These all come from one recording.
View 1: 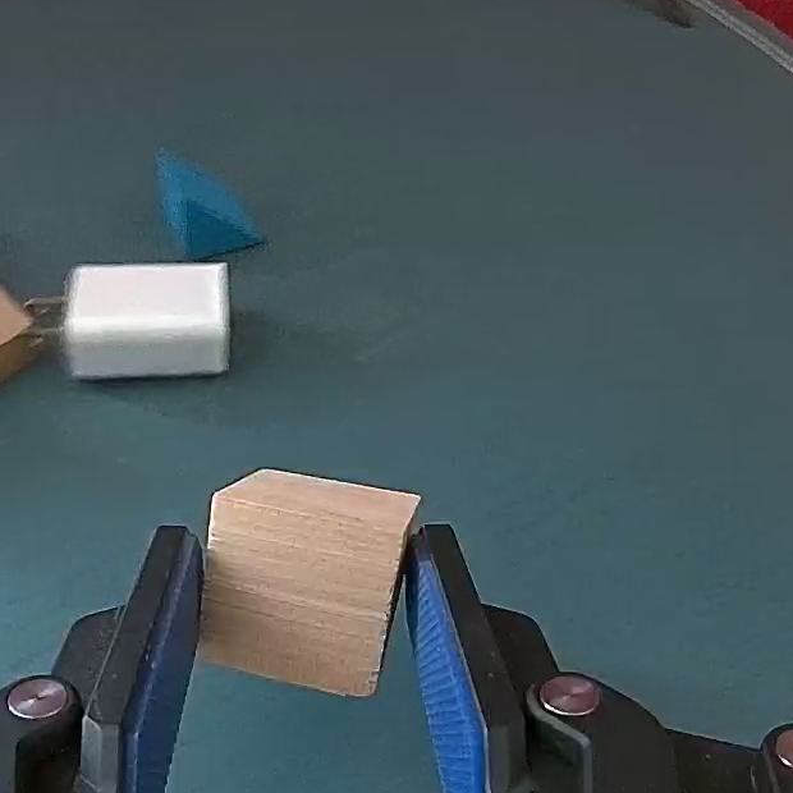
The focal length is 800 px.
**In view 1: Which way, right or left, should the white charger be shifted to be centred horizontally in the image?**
right

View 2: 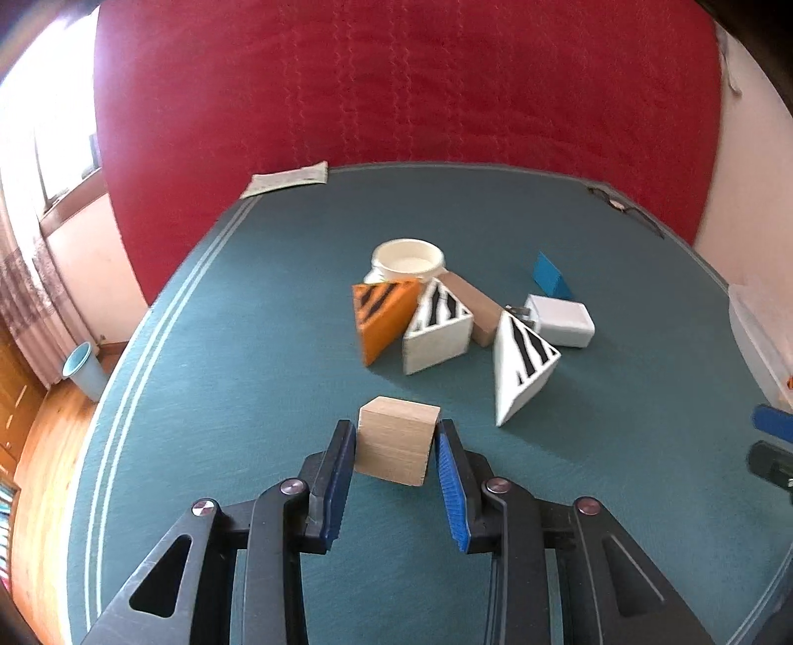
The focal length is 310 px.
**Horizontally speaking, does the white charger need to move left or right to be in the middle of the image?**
left

